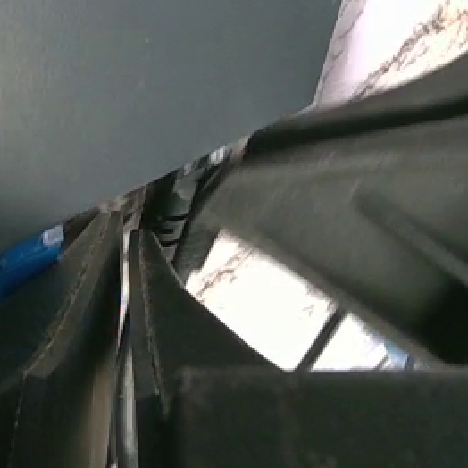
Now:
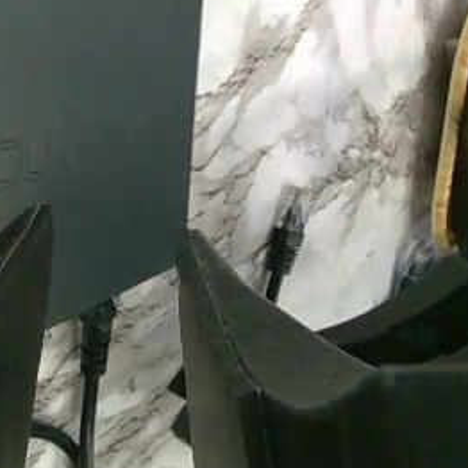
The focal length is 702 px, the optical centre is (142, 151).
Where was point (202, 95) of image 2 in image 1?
out of view
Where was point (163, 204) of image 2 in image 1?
[312, 5]
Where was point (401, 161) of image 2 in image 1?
out of view
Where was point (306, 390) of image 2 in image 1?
on the gripper
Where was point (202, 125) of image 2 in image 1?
out of view
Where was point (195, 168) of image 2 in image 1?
out of view
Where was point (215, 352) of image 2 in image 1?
on the gripper
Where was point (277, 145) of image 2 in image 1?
out of view
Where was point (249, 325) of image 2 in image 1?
on the gripper
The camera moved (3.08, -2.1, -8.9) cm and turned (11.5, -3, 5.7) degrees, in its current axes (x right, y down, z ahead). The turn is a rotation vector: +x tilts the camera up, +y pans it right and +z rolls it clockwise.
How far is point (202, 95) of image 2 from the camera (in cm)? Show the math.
Same point in image 1: out of view, so can't triangulate
Depth ≈ 27.1 cm
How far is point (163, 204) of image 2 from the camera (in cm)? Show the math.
Same point in image 1: (312, 5)
Lens distortion: small
Without the rotation = (312, 5) rotated by (-11.5, 3, -5.7) degrees = (339, 129)
Parallax in x = 339 − 163 = 176 px
Pixels from centre = 339 − 142 = 197 px
Depth = (focal length × move right − pixels from centre × move ahead) ÷ parallax = (702 × 3.08 − 197 × (-8.9)) ÷ 176 = (2162.16 − (-1753.3)) ÷ 176 = 3915.46 ÷ 176 = 22.2 cm
